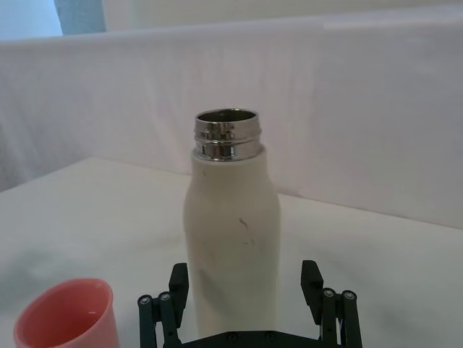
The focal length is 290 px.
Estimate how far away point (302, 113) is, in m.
0.47
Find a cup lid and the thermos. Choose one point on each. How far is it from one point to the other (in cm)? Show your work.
Cup lid: at (65, 316), depth: about 24.9 cm
Thermos: at (231, 238), depth: about 19.2 cm
Gap in the image plane: about 16.8 cm
Depth gap = 24.9 - 19.2 = 5.7 cm
Straight-line distance = sqrt(gap in the image plane^2 + depth gap^2) = sqrt(16.8^2 + 5.7^2) = 17.7 cm
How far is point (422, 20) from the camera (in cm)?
35.8
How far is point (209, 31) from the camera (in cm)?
49.3
